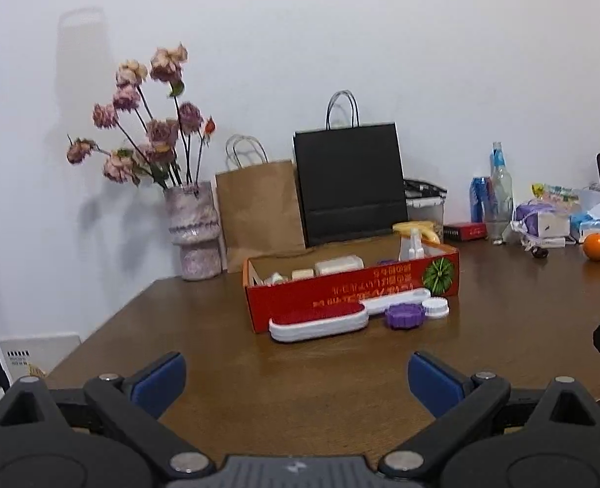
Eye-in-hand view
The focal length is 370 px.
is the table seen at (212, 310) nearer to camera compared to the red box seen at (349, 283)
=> No
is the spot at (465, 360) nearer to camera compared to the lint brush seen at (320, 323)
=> Yes
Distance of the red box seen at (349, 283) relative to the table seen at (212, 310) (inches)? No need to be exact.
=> 11 inches
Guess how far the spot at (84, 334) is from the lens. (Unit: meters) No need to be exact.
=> 1.04 meters
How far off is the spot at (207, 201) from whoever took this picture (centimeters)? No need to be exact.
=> 90 centimeters
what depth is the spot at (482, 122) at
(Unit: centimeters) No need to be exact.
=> 97 centimeters
